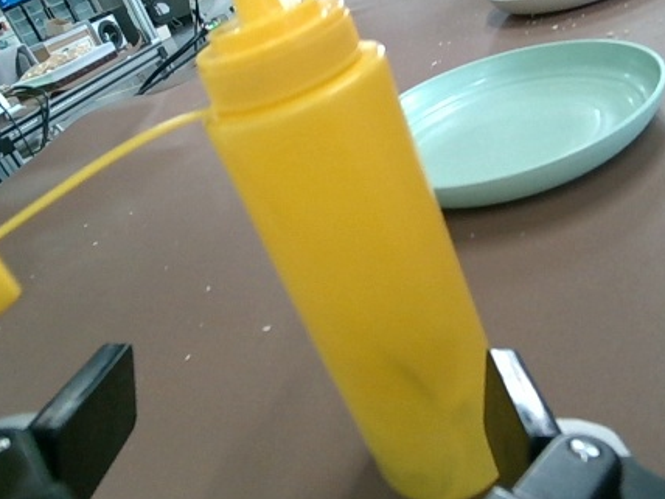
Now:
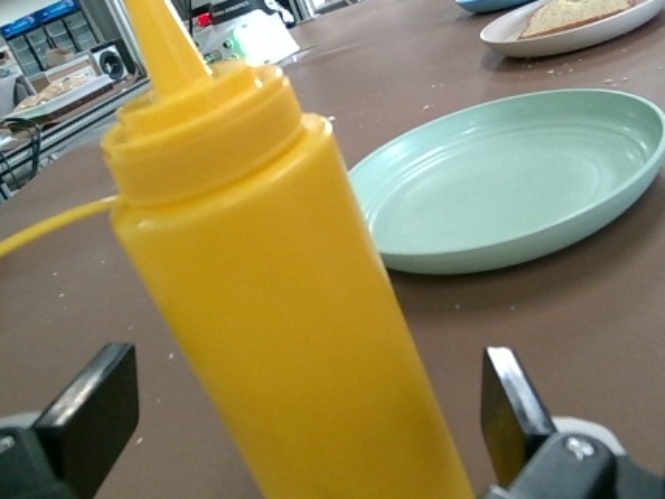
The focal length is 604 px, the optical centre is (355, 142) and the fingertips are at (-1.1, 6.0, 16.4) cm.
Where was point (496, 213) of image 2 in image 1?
[506, 154]
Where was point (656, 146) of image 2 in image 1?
[653, 90]
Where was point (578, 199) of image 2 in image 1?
[582, 138]
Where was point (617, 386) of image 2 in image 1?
[617, 292]
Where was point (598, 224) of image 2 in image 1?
[600, 159]
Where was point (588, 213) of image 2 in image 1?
[590, 148]
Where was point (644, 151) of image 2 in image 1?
[642, 95]
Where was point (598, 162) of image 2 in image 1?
[600, 106]
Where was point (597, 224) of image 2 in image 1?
[599, 159]
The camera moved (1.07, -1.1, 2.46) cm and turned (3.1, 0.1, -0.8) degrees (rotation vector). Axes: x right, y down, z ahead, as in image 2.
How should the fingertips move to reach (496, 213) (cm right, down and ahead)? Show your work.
Same point in image 1: (506, 154)
Lens distortion: small
With the camera's turn undone = (506, 154) rotated by (-3.1, -0.1, 0.8) degrees = (505, 189)
Disparity in y = 189 - 213 = -24 px
Pixels from centre = 189 - 142 = 47 px
Depth = (focal length * move down - pixels from centre * move ahead) / disparity = (604 * (-1.1) - 47 * 2.46) / (-24) = (-664.4 - 115.62) / (-24) = -780.02 / (-24) = 32.5 cm
Right of the camera = (x - centre x) * depth / focal length = (496 - 355) * 32.5 / 604 = 7.6 cm
Down from the camera = (y - centre y) * depth / focal length = (213 - 142) * 32.5 / 604 = 3.8 cm
From the fingertips = (right, down, depth) - fingertips = (7.6, 3.8, 32.5) - (-1.1, 6.0, 16.4) = (8.7, -2.2, 16.1) cm
Between the fingers? no
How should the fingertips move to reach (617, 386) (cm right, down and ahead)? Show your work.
Same point in image 1: (617, 292)
Lens distortion: small
With the camera's turn undone = (617, 292) rotated by (-3.1, -0.1, 0.8) degrees = (617, 331)
Disparity in y = 331 - 386 = -55 px
Pixels from centre = 331 - 142 = 189 px
Depth = (focal length * move down - pixels from centre * move ahead) / disparity = (604 * (-1.1) - 189 * 2.46) / (-55) = (-664.4 - 464.94) / (-55) = -1129.34 / (-55) = 20.5 cm
Right of the camera: about 9.0 cm
Down from the camera: about 8.4 cm
From the fingertips = (right, down, depth) - fingertips = (9.0, 8.4, 20.5) - (-1.1, 6.0, 16.4) = (10.1, 2.4, 4.1) cm
Between the fingers? no
